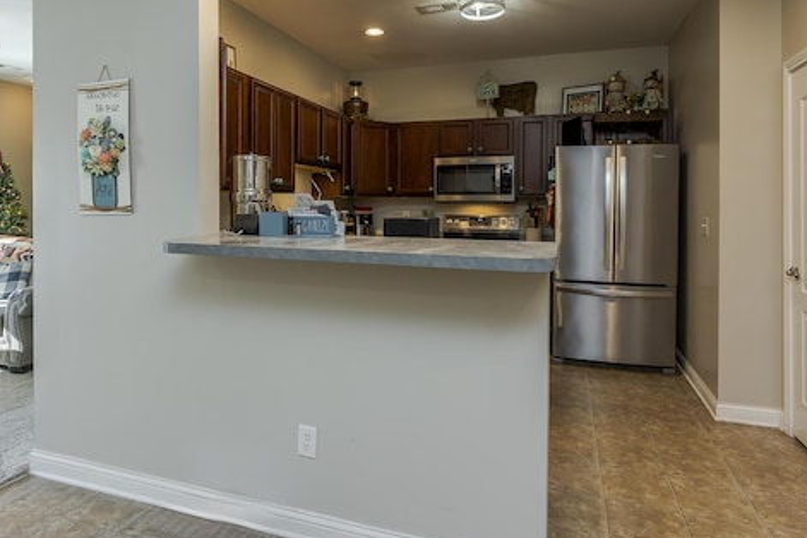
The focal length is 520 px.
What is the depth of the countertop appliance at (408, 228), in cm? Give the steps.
Edge pixels: (382, 227), (440, 227)
Physical size ≈ 39.3 cm
Size in the image = 440 - 382 = 58 px
Depth = focal length × physical size / size in the image = 520 × 39.3 / 58 = 352.3 cm
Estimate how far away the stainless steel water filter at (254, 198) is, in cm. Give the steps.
Edge pixels: (251, 153), (251, 234)
Physical size ≈ 36.9 cm
Size in the image = 234 - 153 = 81 px
Depth = focal length × physical size / size in the image = 520 × 36.9 / 81 = 236.9 cm
